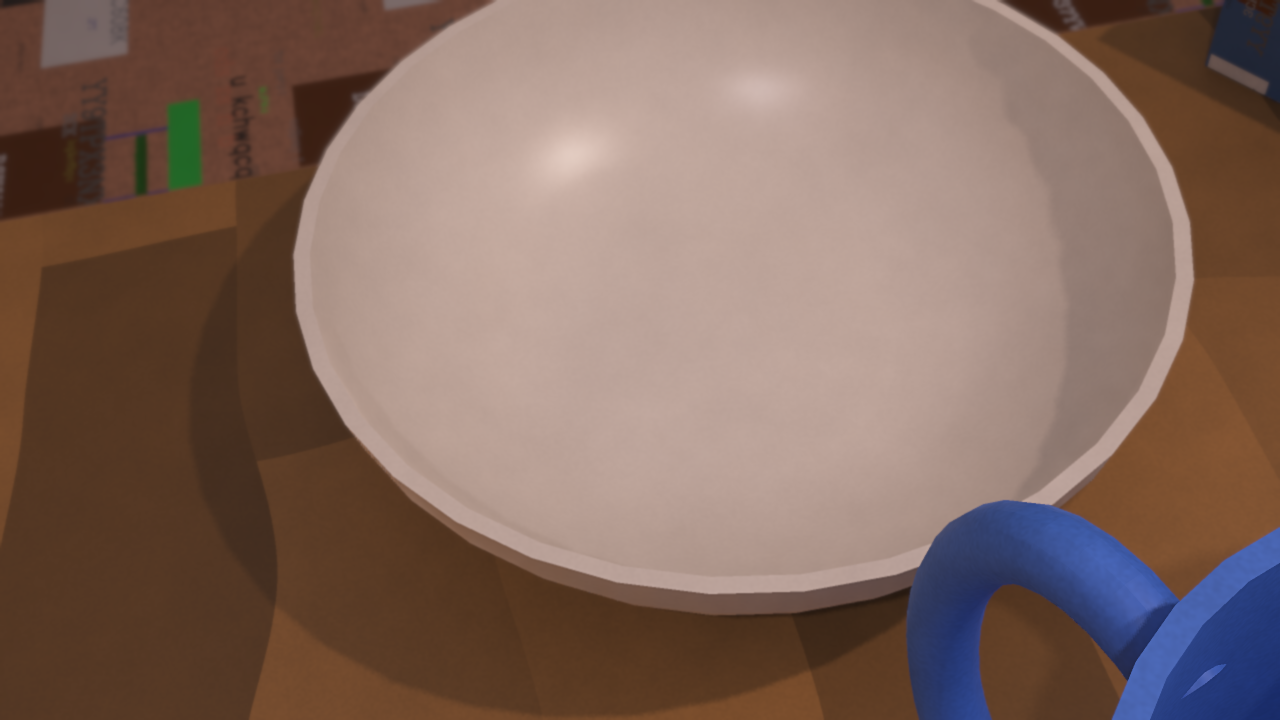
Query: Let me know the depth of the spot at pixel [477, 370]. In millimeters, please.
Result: ~307 mm.
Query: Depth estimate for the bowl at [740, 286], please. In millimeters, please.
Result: ~323 mm.
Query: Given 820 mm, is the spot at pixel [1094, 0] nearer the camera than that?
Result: No.
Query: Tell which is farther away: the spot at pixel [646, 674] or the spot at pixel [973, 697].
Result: The spot at pixel [646, 674].
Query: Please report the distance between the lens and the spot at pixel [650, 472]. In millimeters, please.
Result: ~294 mm.
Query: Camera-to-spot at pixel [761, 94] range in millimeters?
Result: ~344 mm.
